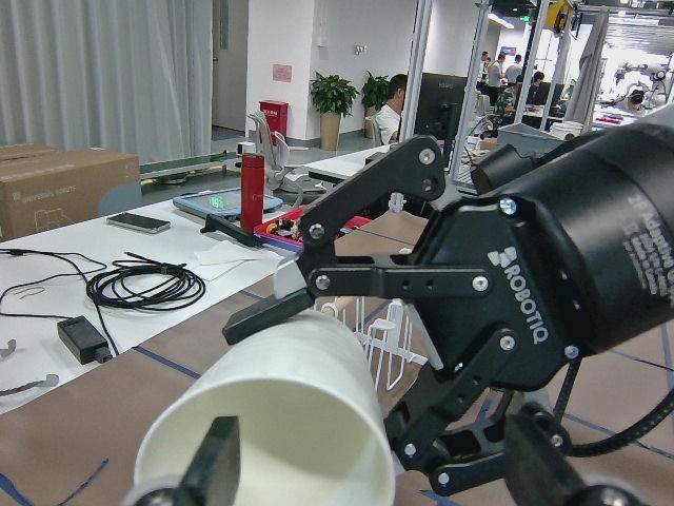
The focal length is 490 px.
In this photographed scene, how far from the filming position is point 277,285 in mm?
185

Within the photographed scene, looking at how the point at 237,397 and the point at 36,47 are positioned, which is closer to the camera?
the point at 237,397

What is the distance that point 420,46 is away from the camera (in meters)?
1.300

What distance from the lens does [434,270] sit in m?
0.180

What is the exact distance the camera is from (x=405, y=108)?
4.399 ft

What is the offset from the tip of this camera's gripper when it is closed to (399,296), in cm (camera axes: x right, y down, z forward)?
(1.0, -4.2, 2.1)

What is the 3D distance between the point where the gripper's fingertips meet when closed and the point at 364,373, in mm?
26

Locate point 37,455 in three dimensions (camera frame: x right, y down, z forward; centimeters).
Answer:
(-32.4, 21.5, 52.1)

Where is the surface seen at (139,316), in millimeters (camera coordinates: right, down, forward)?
(-384, 118, 937)

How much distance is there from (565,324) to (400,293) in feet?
0.212

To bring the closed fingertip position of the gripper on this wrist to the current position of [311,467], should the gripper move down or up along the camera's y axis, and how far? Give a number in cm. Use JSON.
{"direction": "down", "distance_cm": 3.4}

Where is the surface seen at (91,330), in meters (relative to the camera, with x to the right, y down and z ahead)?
(-0.419, 0.127, 0.824)

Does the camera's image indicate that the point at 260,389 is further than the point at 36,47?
No

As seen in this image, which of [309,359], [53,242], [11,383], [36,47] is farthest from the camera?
[36,47]

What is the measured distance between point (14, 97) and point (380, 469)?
151.18 inches

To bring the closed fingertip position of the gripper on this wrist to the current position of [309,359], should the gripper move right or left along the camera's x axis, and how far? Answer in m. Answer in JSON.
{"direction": "left", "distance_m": 0.022}

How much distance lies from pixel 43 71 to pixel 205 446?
3930 millimetres

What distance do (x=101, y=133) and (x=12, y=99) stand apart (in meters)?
0.650

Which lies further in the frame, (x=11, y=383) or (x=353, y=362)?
(x=11, y=383)

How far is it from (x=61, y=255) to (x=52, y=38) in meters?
2.879

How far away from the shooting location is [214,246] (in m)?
1.282

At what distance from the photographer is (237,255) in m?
1.238

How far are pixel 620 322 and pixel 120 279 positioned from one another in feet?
3.433

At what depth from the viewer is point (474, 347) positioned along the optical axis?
7.45 inches

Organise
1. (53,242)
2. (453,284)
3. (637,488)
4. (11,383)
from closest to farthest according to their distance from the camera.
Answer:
1. (453,284)
2. (637,488)
3. (11,383)
4. (53,242)

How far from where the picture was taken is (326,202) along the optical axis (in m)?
0.179

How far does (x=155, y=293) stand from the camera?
1.014 meters
